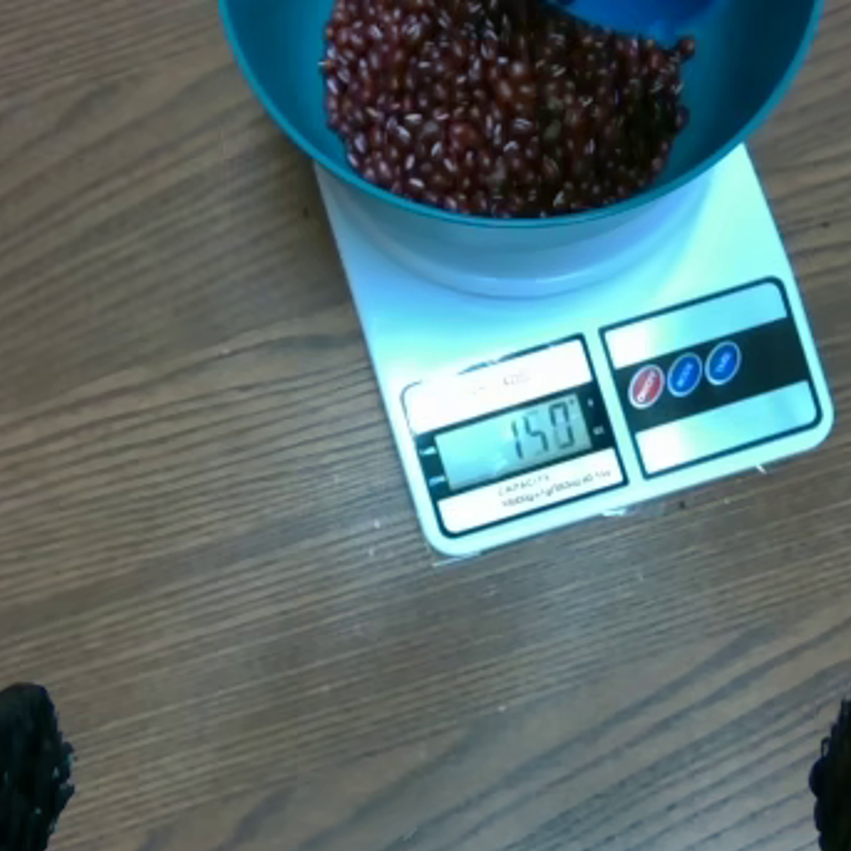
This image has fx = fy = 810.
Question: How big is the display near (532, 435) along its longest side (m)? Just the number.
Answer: 0.052

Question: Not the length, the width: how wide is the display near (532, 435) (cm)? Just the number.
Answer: 2.1

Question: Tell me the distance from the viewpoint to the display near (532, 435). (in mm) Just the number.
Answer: 284

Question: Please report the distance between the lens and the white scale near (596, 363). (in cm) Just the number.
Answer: 28.4

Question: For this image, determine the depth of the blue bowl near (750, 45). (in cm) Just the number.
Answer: 24.3

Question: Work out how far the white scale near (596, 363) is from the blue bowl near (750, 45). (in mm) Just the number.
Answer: 109

